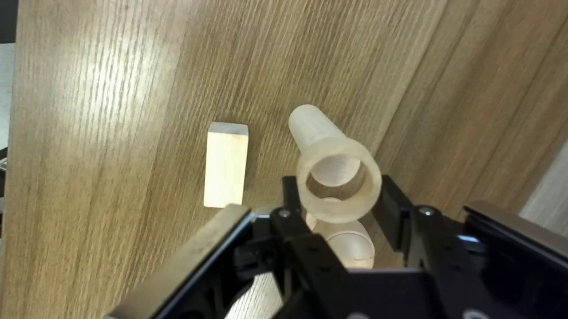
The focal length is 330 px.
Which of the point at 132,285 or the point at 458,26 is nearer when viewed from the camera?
the point at 458,26

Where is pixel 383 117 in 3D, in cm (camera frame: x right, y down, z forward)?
(8.4, -3.7, 27.5)

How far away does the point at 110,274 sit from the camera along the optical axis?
0.300 metres

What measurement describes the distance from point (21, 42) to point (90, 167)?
9.8 cm

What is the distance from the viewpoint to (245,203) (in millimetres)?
288

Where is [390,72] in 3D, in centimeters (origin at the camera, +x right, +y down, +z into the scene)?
(8.5, -7.1, 26.2)

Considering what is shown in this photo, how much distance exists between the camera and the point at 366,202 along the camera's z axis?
16.1cm

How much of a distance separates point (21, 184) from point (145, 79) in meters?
0.134

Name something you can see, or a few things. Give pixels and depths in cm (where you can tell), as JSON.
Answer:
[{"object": "wooden cylinder", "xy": [316, 128], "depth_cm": 20.4}, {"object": "wooden ring", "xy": [338, 212]}]

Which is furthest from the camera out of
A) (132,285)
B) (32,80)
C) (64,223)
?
(132,285)

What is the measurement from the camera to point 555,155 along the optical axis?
307mm

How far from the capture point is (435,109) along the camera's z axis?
278mm

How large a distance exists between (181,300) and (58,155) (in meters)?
0.233

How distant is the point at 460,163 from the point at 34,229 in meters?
0.377

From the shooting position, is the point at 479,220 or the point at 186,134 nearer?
the point at 479,220

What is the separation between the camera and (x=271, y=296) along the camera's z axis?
333 millimetres

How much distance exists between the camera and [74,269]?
0.964ft

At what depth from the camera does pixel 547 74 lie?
0.277 m
